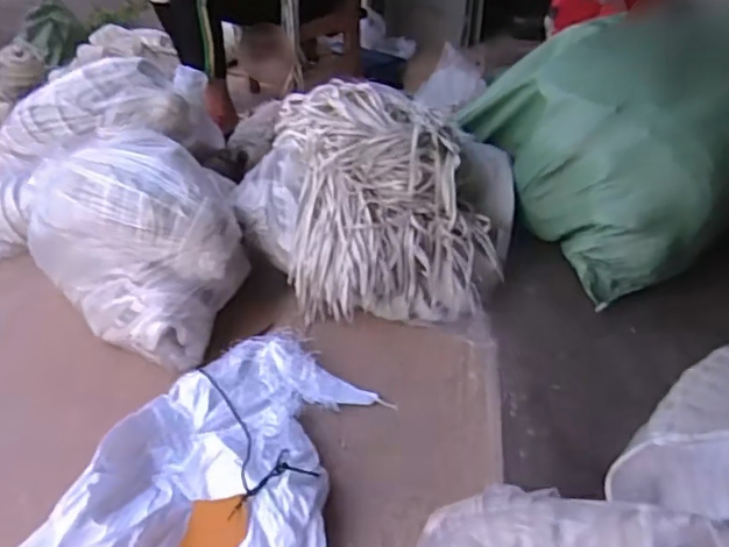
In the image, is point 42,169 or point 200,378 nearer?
point 200,378

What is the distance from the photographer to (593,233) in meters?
1.245

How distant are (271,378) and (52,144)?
776 mm

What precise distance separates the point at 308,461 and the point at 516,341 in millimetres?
461

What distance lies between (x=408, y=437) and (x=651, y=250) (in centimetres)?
54.2

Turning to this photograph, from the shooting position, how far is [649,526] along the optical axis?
69.9 centimetres

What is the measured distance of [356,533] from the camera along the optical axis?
0.930 meters

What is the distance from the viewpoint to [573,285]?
50.59 inches

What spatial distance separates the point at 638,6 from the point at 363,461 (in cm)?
176.2

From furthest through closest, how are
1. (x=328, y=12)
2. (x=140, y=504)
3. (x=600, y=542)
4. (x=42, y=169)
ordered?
(x=328, y=12), (x=42, y=169), (x=140, y=504), (x=600, y=542)

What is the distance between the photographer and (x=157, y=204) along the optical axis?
1184 mm

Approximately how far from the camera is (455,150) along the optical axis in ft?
4.122

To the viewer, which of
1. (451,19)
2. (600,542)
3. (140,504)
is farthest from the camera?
(451,19)

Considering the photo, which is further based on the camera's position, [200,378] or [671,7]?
[671,7]

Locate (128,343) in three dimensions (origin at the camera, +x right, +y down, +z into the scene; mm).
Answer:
(-411, 123, 1183)

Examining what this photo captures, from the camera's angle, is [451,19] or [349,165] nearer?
[349,165]

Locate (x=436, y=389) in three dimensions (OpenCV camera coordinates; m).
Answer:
(0.121, 0.196, 1.147)

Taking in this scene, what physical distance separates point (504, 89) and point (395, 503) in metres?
0.909

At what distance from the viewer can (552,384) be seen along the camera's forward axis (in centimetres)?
113.0

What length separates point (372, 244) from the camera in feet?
3.874

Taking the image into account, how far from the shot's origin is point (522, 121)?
1.384 metres

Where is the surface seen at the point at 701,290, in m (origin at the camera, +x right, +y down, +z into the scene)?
(0.624, 0.031, 1.255)

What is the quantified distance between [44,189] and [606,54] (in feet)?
3.657
